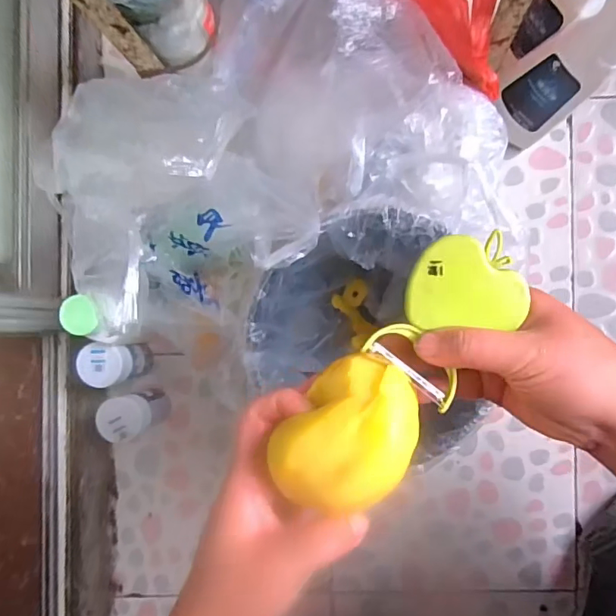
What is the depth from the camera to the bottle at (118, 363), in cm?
54.6
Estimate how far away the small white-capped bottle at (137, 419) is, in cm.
55.0
